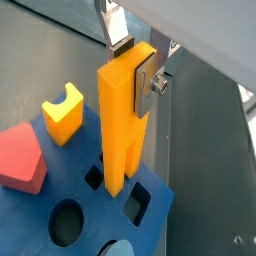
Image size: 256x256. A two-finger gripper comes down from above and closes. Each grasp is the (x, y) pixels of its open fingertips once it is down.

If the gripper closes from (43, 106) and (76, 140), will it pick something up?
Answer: Yes

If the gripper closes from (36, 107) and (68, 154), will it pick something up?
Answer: Yes

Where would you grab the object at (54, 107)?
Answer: [[55, 102], [77, 136]]

